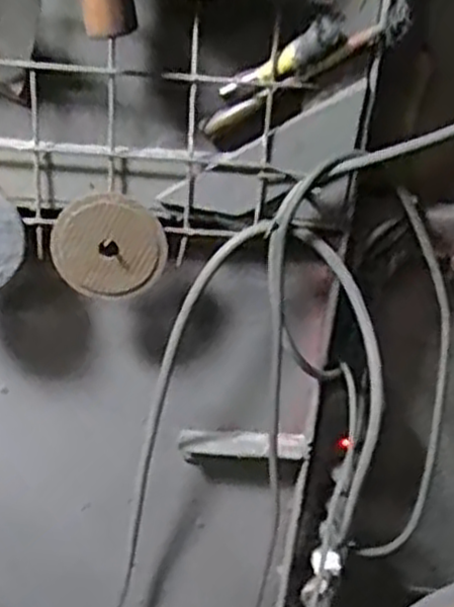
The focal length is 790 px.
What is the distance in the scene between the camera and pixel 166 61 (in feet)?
1.836

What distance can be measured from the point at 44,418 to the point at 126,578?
194mm

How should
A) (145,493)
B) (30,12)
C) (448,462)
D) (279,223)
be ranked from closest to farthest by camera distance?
1. (30,12)
2. (279,223)
3. (145,493)
4. (448,462)

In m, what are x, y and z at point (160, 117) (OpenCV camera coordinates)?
(-0.049, -0.133, 0.592)

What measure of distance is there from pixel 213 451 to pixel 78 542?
0.630 feet

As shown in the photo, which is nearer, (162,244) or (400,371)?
(162,244)

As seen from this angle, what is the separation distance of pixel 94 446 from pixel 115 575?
150 mm

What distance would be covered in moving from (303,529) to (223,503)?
86 mm

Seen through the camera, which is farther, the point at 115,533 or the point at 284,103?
the point at 115,533

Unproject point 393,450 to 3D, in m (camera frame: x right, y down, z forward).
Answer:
(0.178, 0.158, 0.828)

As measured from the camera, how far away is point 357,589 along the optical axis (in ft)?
3.039

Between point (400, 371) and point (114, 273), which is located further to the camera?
point (400, 371)

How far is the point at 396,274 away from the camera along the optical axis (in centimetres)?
70.0

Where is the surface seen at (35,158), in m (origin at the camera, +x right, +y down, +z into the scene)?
(-0.140, -0.104, 0.589)

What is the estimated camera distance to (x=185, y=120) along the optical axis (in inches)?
23.20

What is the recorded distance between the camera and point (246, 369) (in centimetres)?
71.2

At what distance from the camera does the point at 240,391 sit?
2.374ft

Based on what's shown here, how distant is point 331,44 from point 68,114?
7.62 inches

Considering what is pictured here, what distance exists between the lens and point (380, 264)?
678mm

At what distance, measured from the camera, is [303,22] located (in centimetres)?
56.3

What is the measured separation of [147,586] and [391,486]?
0.939 feet

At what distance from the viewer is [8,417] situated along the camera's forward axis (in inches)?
29.10

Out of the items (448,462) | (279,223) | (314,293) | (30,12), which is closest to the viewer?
(30,12)
